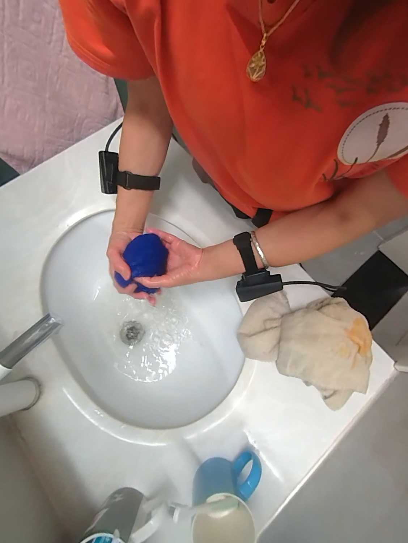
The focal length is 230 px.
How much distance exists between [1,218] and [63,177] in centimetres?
16.7

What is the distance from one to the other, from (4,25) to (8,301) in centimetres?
48.4

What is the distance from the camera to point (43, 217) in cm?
52.6

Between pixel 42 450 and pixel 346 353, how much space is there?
0.516m

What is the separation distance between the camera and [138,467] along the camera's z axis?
388 mm

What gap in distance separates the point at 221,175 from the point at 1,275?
19.75 inches

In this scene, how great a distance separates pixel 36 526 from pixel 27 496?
3.9 centimetres

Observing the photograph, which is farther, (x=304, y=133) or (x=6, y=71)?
(x=6, y=71)

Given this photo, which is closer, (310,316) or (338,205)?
(338,205)

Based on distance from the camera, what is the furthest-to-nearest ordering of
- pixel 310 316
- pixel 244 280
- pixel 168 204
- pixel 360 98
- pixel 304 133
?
pixel 168 204 > pixel 310 316 > pixel 244 280 > pixel 304 133 > pixel 360 98

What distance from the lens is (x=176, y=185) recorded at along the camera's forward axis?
53.2 cm

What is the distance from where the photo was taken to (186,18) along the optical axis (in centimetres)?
15.3

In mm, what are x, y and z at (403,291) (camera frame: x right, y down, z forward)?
(1167, 116, 1367)

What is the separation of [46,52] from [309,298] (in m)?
0.713

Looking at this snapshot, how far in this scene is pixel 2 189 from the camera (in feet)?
1.816

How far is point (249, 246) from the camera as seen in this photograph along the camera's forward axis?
0.347 m

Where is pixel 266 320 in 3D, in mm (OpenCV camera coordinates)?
(119, 93, 444)

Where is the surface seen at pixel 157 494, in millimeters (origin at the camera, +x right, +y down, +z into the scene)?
(-73, 352, 368)

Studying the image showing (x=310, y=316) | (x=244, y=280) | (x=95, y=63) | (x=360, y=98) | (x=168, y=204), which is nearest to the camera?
(x=360, y=98)

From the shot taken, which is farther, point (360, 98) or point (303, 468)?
point (303, 468)

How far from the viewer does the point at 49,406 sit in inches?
16.54

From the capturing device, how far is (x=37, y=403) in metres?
0.416

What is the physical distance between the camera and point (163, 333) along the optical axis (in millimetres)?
589
